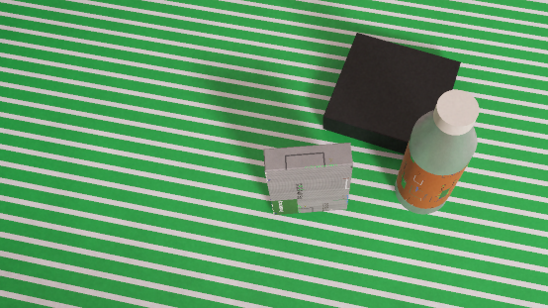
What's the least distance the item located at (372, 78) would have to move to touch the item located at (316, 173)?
roughly 2.2 in

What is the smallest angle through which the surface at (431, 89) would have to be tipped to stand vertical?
roughly 90 deg

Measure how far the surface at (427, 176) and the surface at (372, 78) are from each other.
roughly 5.7 in

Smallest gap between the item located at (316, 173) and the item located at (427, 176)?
roughly 1.9 in

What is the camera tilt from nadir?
roughly 27 deg

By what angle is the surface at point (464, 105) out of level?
roughly 0 deg

